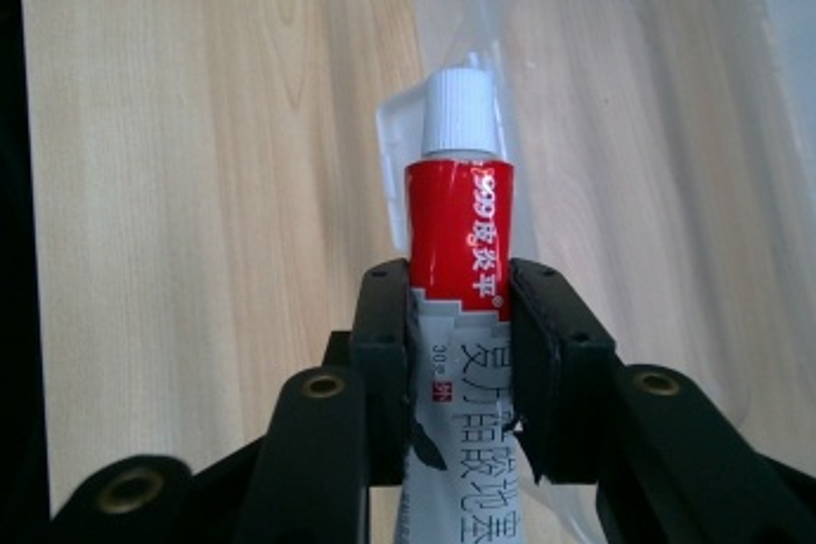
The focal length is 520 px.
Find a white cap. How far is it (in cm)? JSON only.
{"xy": [460, 93], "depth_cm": 9.4}
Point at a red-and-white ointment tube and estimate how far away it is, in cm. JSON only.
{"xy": [460, 507], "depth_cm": 8.6}
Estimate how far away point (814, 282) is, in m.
0.329
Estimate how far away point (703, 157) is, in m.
0.325
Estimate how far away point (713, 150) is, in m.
0.328
